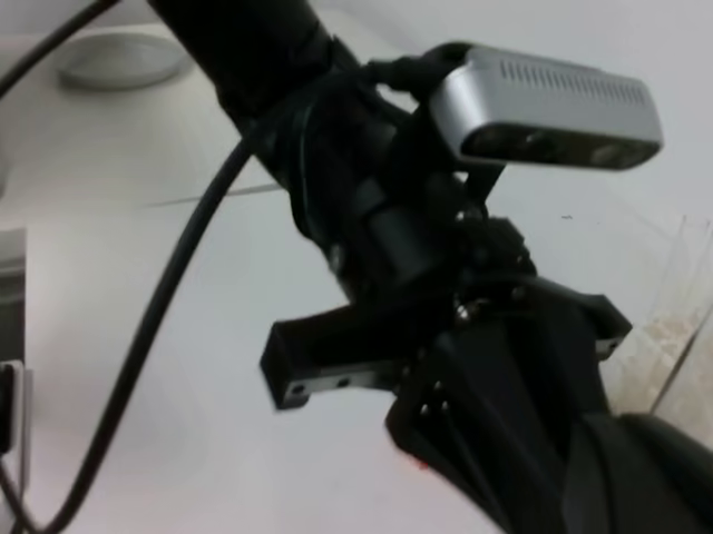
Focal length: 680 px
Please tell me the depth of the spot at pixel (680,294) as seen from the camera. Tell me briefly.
0.447 metres or so.
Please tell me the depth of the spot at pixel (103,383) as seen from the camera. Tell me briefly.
0.486 metres or so.
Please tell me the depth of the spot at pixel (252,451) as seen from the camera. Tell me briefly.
0.445 metres or so.
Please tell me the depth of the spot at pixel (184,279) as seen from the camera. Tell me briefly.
0.585 metres or so.
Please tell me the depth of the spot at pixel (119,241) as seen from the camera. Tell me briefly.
0.625 metres or so.
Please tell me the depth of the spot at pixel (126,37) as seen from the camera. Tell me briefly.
1.028 metres or so.
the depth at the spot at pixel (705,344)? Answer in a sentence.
It's roughly 0.437 metres from the lens.
